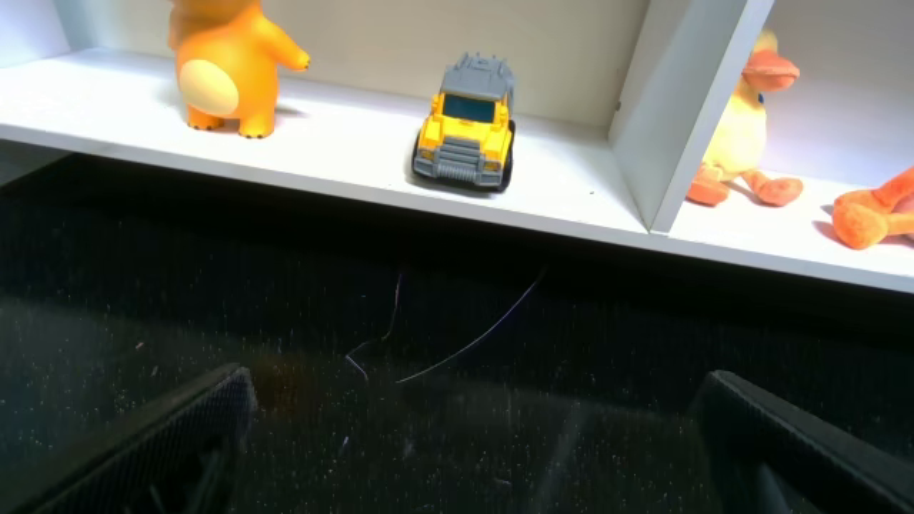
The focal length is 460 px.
Which way does the orange duck near <230, 64> travel if it's shoved outward, away from the photo's middle, right or left?
left
Counting pixel columns from the left edge, does the orange duck near <230, 64> sit in a lower-numbered column than the truck near <464, 120>?
yes
